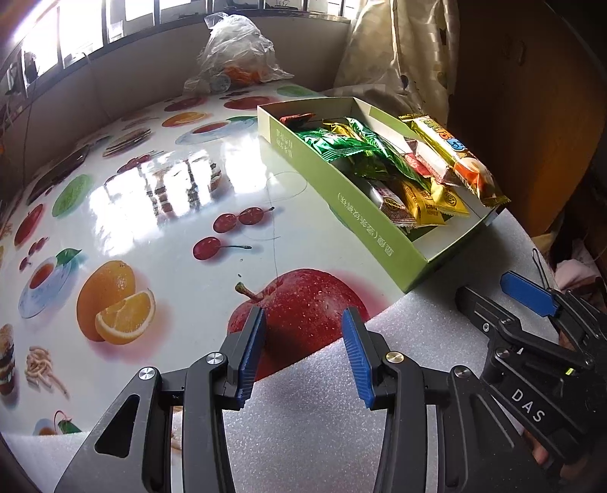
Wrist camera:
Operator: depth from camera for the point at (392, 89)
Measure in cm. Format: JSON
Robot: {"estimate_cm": 51.7}
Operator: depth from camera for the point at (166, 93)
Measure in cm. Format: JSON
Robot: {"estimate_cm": 41.5}
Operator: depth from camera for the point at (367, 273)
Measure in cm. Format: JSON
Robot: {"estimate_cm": 15.1}
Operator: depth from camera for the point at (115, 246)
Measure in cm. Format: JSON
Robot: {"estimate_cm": 15.0}
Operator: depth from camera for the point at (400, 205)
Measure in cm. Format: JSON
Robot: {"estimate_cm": 16.0}
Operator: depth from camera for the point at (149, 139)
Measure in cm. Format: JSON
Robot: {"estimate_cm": 26.5}
